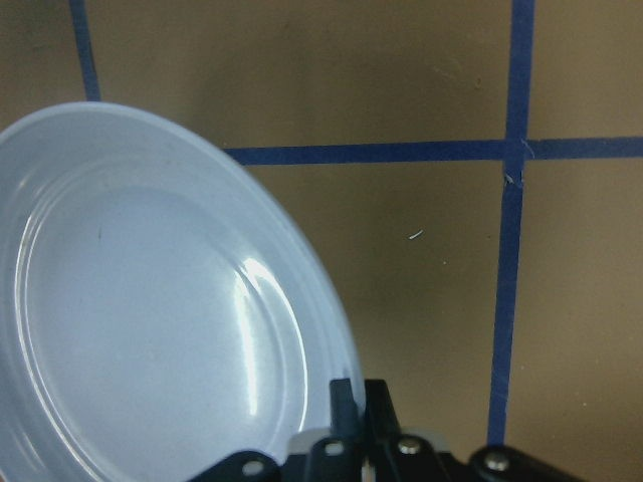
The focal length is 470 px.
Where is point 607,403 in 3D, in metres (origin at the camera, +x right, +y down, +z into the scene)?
(0.157, 0.090, 0.257)

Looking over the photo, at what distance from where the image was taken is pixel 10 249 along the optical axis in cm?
20.6

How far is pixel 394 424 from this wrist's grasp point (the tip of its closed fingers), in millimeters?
35

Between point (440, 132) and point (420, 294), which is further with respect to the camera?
point (420, 294)

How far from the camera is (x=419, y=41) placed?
0.751 ft

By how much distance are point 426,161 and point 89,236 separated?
0.165 metres

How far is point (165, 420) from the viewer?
21.0 centimetres

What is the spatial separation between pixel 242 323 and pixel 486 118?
0.153 meters

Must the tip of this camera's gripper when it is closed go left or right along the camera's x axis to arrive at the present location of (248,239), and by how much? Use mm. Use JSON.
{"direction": "left", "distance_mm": 42}

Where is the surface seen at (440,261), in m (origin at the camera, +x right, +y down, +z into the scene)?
(0.064, 0.011, 0.256)

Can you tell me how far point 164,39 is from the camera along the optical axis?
259mm

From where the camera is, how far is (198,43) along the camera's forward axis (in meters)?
0.255

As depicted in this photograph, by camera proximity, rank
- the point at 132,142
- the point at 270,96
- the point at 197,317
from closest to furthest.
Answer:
1. the point at 132,142
2. the point at 197,317
3. the point at 270,96

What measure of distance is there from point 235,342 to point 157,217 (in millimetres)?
62

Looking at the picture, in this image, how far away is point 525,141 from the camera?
0.230 metres

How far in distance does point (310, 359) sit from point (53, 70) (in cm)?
23.6

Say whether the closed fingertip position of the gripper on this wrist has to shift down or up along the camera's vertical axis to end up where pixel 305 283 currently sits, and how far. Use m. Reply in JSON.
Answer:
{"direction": "up", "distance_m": 0.040}

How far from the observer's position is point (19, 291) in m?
0.214

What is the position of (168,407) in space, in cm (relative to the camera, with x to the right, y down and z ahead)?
(-6.9, 7.4, 20.9)

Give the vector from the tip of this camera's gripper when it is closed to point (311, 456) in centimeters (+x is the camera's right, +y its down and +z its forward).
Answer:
(-1.5, -0.6, -4.9)

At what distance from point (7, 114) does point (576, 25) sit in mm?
329

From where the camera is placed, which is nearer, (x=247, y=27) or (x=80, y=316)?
(x=80, y=316)

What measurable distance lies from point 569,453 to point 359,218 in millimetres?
184

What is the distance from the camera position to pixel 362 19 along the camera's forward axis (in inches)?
9.14

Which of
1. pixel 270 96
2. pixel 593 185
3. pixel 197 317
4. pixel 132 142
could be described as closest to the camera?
pixel 132 142

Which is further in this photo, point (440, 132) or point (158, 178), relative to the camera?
point (440, 132)

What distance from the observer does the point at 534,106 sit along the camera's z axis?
22.5cm
